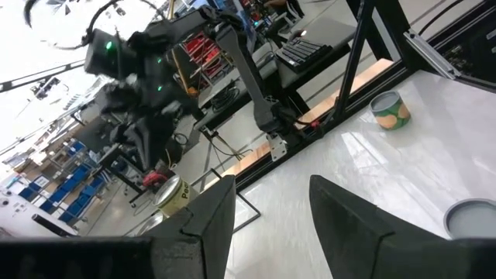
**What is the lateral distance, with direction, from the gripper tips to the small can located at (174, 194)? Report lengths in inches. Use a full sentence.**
The side offset from the fingertips to the small can located at (174, 194) works out to 5.4 in to the left.

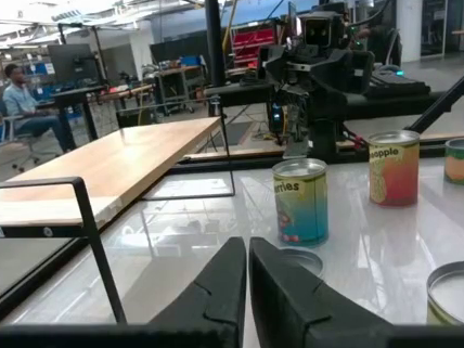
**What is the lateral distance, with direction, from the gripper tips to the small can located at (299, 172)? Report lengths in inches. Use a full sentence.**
The side offset from the fingertips to the small can located at (299, 172) works out to 3.5 in to the right.

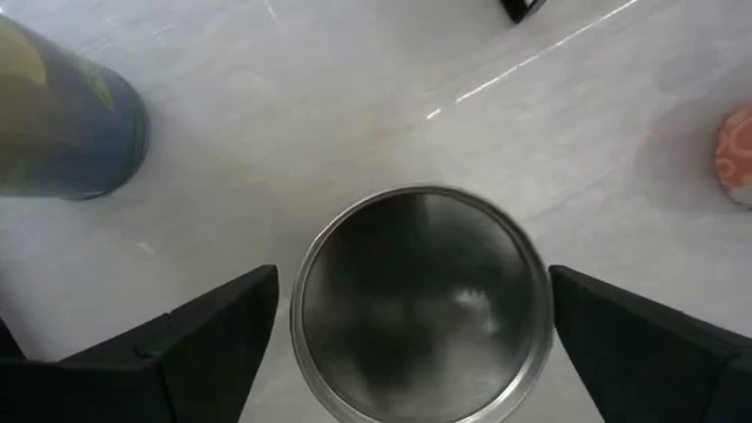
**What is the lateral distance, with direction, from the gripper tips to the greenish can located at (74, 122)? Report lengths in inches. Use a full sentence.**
The side offset from the fingertips to the greenish can located at (74, 122) works out to 4.8 in to the left.

